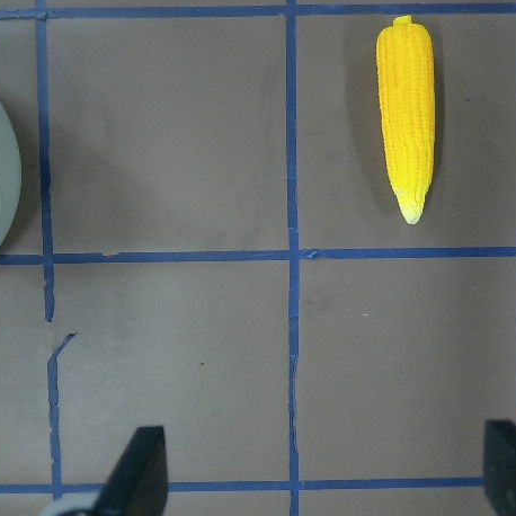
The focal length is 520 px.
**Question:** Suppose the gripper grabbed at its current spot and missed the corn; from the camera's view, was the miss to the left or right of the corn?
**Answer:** left

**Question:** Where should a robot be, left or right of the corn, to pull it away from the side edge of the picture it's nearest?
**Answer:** left

